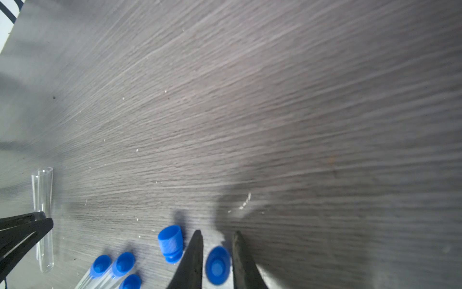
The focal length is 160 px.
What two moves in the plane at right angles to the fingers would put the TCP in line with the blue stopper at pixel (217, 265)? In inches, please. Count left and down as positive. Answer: 0.1, 0.3
